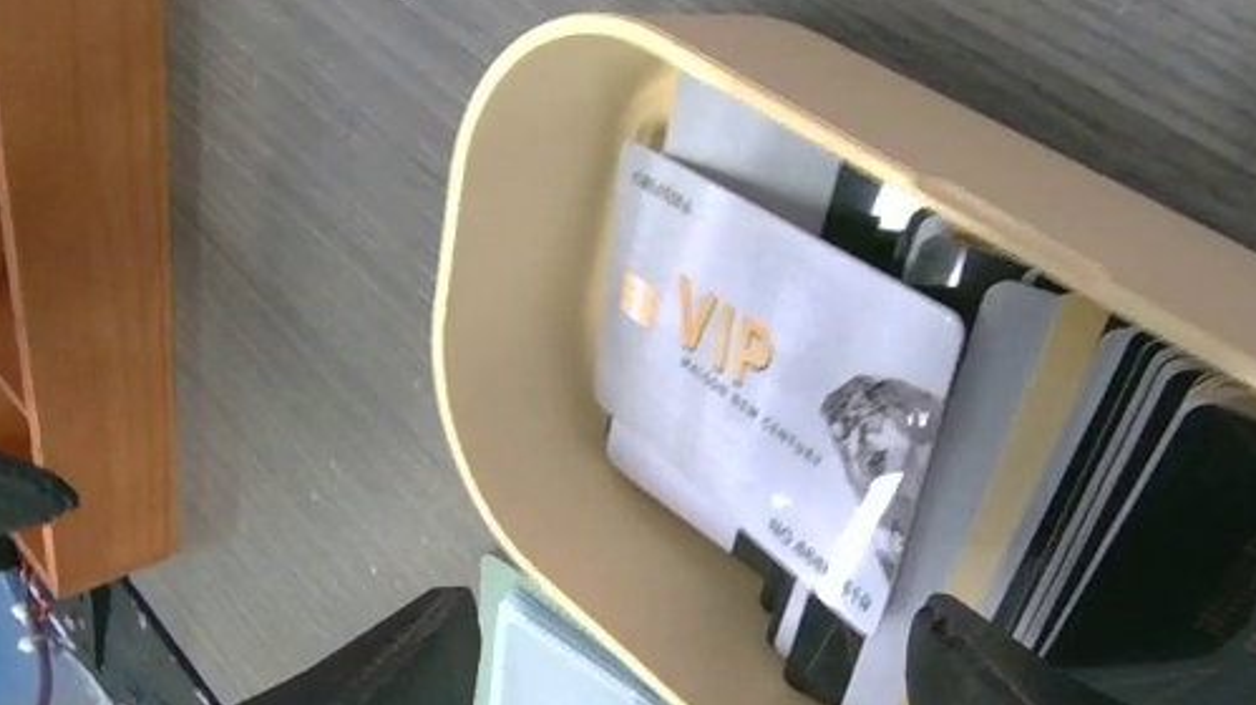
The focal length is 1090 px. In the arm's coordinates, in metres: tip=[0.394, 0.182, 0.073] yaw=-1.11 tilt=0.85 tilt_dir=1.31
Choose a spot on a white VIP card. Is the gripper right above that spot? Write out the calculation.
White VIP card: pixel (776, 368)
Spot straight below the gripper: (820, 541)
Offset right in the picture ≈ -0.012 m
Offset up in the picture ≈ 0.025 m
Picture right, in the arm's axes = (cos(yaw), sin(yaw)) = (cos(-1.11), sin(-1.11)) = (0.445, -0.896)
Picture up, in the arm's axes = (-sin(yaw), cos(yaw)) = (0.896, 0.445)
Move = offset right * picture right + offset up * picture up = -0.012 * (0.445, -0.896) + 0.025 * (0.896, 0.445) = (0.017, 0.022) m
New position = tip + move = (0.394, 0.182) + (0.017, 0.022) = (0.411, 0.204) m
Length of the move = sqrt(0.017^2 + 0.022^2) = 0.028 m
Lined up (within 0.02 m)? 0.028 >= 0.02, so no
